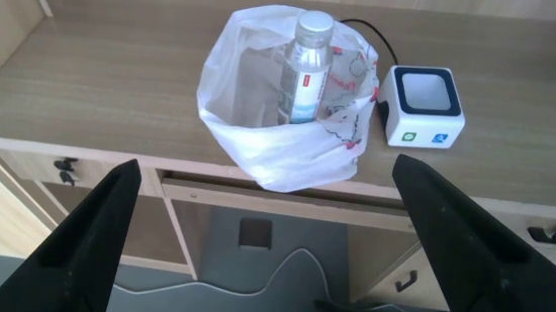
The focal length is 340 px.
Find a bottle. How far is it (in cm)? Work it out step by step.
Pixel: (307, 56)
Edges: (284, 64), (327, 72)
Size in the image = sqrt((327 - 284)^2 + (72 - 64)^2) = 44 px
True size: about 5.0 cm
Distance from the camera = focal length * true size / size in the image = 340 * 5.0 / 44 = 38.6 cm
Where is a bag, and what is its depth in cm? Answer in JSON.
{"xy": [296, 157], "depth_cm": 40.5}
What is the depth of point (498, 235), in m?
0.09
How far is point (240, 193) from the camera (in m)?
0.56
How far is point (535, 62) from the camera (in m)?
0.62
